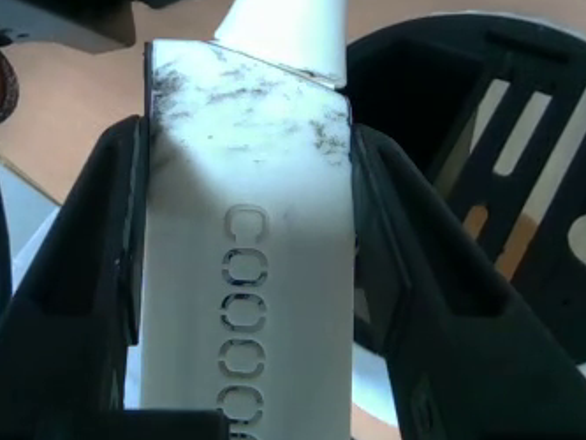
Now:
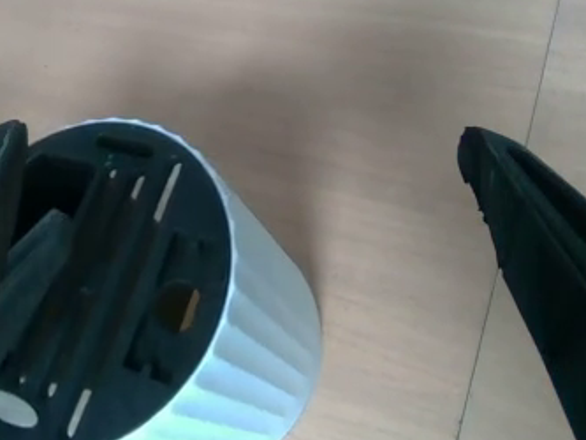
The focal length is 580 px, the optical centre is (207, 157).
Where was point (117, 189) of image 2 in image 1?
[524, 93]
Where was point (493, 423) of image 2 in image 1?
out of view
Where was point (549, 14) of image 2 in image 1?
out of view
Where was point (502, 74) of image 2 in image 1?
out of view
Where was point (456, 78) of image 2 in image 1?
out of view
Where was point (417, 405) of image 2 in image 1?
out of view
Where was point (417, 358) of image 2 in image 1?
out of view
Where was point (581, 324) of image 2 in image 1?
on the gripper
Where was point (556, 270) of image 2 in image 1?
on the gripper
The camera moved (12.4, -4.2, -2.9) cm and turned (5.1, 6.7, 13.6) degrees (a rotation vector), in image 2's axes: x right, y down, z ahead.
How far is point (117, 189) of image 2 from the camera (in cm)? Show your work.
Same point in image 1: (524, 93)
Lens distortion: small
Corrected for the turn = (524, 93) rotated by (-5.1, -6.7, -13.6) degrees = (423, 86)
Parallax in x = 423 - 117 = 306 px
Pixels from centre = 423 - 207 = 216 px
Depth = (focal length × move right - pixels from centre × move ahead) / parallax = (580 × 12.4 - 216 × (-2.9)) / 306 = (7192 - (-626.4)) / 306 = 7818.4 / 306 = 25.6 cm
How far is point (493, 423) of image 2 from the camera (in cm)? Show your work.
Same point in image 1: out of view, so can't triangulate
Depth by eye ≈ 33.2 cm
